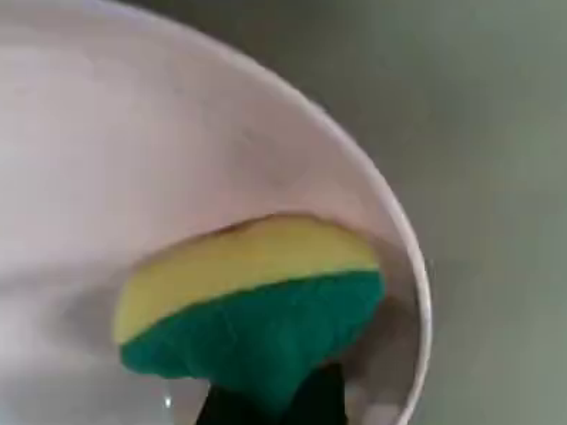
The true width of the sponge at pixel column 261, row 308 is 0.060 m.
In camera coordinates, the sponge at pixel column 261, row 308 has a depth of 0.137 m.
